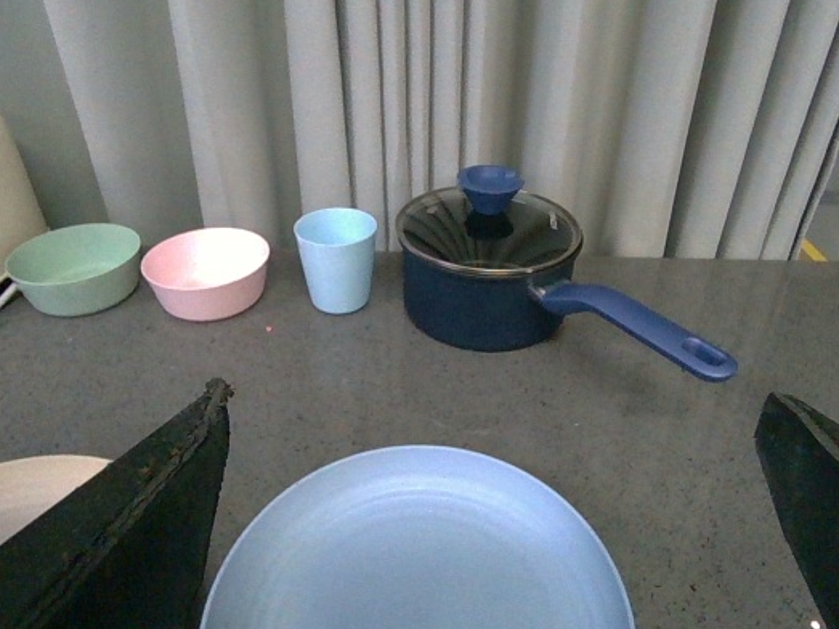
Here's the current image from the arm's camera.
### wrist camera vertical offset from the tool axis to the light blue plate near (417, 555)
(Unit: mm)
down: 278 mm

### How far in front of the end effector tip, along its axis, is the light blue plate in mm?
about 173 mm

### left or right to line up w/ the light blue plate?
left

